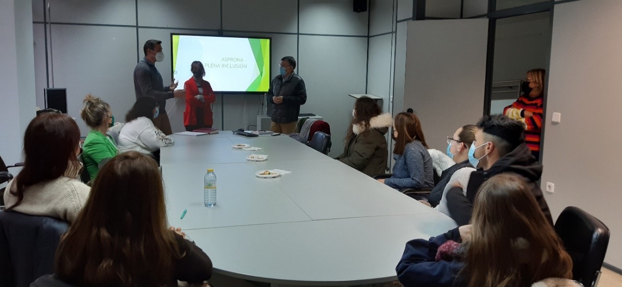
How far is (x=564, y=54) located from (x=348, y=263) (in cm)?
332

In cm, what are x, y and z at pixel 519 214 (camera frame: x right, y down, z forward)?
(59, 20, 139)

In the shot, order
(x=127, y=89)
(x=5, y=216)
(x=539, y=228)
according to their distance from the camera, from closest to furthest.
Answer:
(x=539, y=228) → (x=5, y=216) → (x=127, y=89)

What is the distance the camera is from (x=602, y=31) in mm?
3807

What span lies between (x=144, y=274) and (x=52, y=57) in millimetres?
6415

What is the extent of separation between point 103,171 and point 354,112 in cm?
325

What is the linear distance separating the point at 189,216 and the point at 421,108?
3970 mm

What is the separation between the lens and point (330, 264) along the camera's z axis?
1.82 meters

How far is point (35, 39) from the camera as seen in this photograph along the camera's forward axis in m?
6.64

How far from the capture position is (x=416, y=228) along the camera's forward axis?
228 centimetres

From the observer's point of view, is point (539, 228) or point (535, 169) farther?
point (535, 169)

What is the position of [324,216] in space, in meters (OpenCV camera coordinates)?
(0.07, 0.37, 2.45)

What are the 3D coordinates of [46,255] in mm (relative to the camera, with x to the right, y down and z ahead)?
(-917, 390, 1692)

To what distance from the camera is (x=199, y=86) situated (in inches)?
273

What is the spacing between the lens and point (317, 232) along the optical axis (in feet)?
7.18

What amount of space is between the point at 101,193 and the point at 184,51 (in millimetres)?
6160

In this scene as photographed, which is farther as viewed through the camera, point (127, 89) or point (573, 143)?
point (127, 89)

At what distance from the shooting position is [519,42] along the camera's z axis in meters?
7.45

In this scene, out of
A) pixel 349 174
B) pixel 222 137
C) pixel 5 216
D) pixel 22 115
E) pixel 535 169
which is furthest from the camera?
pixel 222 137

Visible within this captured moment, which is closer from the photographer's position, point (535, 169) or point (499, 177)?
point (499, 177)

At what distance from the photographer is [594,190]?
154 inches

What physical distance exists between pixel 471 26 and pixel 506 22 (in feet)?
7.53

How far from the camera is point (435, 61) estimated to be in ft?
18.7
